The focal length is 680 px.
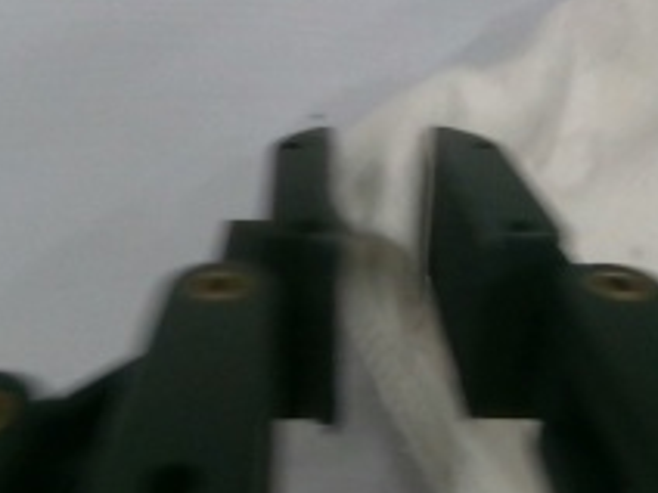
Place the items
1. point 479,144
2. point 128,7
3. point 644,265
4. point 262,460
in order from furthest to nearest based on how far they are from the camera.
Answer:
1. point 128,7
2. point 644,265
3. point 479,144
4. point 262,460

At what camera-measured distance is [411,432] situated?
11.1 centimetres

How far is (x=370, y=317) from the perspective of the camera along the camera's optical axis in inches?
4.56

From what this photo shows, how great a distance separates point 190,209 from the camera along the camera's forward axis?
135 millimetres

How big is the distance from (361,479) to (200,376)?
6.2 cm

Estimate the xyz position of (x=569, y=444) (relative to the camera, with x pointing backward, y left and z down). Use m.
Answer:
(-0.075, -0.027, 0.022)

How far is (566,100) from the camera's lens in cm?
13.8

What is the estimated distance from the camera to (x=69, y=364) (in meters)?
0.119

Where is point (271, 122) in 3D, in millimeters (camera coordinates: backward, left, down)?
(-147, 12, -27)

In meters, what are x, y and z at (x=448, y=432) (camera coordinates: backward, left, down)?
(-0.108, -0.019, 0.030)

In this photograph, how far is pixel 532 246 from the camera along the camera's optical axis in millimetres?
82

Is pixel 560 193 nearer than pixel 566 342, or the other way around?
pixel 566 342

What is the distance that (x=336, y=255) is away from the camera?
8.6 centimetres

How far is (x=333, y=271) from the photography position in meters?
0.086

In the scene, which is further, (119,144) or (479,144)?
(119,144)

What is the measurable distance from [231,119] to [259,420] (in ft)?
0.317

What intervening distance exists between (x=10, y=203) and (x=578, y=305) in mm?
106

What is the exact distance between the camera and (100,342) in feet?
0.399

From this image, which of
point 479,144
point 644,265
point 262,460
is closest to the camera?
point 262,460

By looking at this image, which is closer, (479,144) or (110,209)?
(479,144)

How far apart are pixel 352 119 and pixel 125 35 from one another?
5.4cm

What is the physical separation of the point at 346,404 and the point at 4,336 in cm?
6.2
